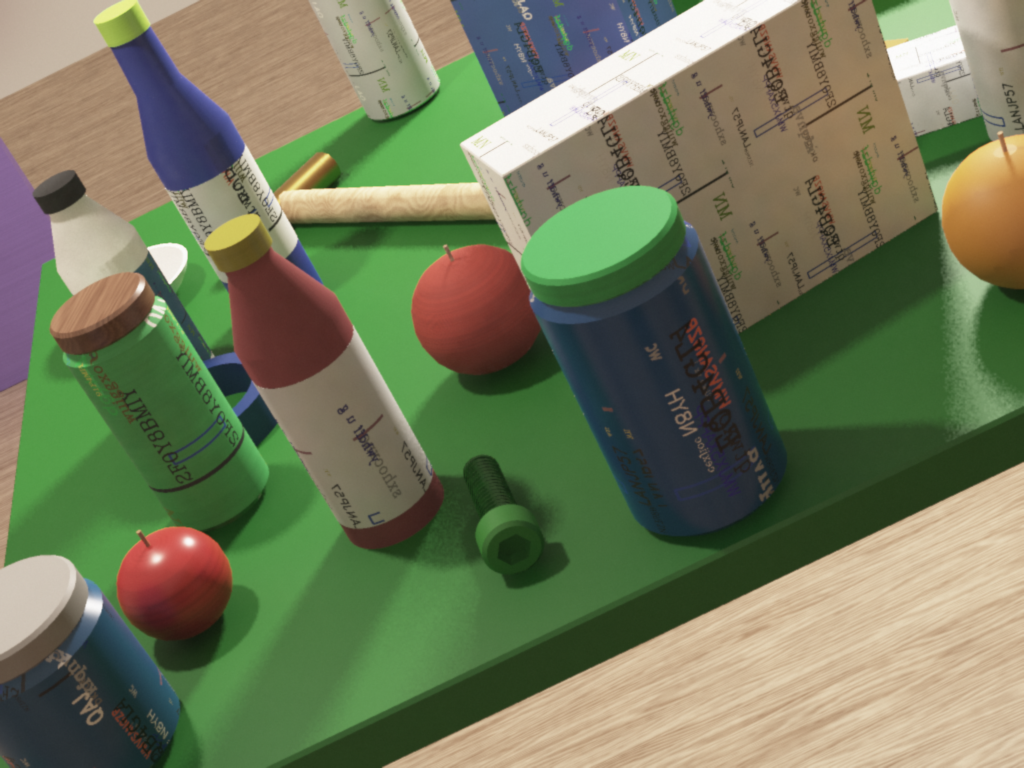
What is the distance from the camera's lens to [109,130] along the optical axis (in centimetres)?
470.6

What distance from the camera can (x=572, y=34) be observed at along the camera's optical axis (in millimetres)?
948

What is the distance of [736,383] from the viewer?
0.741m

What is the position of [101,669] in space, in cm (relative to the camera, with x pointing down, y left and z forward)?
(13.2, 19.0, 77.1)

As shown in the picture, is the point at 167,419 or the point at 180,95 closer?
the point at 167,419

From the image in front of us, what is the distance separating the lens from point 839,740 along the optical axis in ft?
6.053

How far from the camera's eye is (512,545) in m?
0.806

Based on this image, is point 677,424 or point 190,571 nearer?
point 677,424

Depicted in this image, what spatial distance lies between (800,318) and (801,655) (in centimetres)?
116.1

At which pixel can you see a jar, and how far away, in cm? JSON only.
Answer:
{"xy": [160, 401], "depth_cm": 90.3}

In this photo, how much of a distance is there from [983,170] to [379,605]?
363 mm

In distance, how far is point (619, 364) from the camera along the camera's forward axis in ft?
2.347

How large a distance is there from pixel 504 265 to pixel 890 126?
22.3 cm

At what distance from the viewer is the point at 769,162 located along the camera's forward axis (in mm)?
862

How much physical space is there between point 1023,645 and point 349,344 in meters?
1.249

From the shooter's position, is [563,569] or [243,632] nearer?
[563,569]

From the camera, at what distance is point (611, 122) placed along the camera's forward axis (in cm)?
82.0

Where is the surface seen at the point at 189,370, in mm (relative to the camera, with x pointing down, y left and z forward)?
(-7, 177, 914)

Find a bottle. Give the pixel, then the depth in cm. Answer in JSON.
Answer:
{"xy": [193, 141], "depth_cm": 106.3}
